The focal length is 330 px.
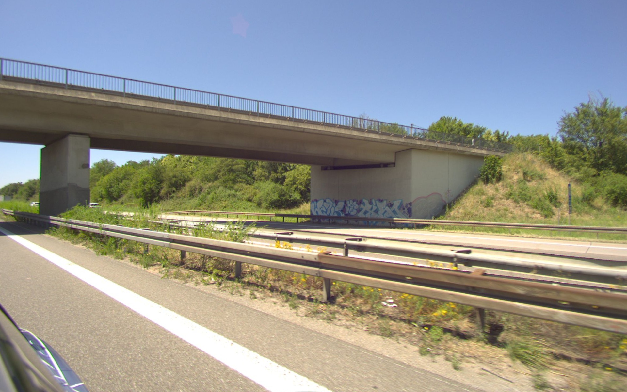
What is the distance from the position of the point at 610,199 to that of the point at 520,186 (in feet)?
26.5

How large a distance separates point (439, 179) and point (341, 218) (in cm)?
944

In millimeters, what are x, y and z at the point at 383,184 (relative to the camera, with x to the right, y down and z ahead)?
(6564, -859, 28722)

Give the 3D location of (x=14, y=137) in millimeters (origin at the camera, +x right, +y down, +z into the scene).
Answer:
(-19065, -3610, 21128)

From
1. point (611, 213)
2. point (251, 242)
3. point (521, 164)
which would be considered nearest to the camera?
point (251, 242)

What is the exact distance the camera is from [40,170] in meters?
22.5

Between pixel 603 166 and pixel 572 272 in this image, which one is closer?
pixel 572 272

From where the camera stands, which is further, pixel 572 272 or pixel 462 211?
pixel 462 211

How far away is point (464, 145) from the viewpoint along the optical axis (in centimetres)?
2931

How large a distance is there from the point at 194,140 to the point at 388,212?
16.9 metres

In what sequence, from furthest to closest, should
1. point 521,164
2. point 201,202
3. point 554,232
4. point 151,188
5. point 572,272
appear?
point 151,188 → point 201,202 → point 521,164 → point 554,232 → point 572,272

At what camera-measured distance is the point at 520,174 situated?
2831 centimetres

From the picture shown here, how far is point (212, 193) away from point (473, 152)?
37964mm

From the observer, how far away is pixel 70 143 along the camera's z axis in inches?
680

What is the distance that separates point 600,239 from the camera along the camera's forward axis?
60.1ft

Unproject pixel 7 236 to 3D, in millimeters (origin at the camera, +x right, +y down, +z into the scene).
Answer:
(-13356, 1778, 14455)

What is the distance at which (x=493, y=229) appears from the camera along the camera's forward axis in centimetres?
2251

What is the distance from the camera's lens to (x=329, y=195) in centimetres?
3273

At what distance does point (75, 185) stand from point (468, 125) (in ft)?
168

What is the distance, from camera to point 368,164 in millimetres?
30158

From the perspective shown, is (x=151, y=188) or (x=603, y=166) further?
(x=151, y=188)

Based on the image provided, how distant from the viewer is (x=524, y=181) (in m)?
27.1

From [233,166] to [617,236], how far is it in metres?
50.6
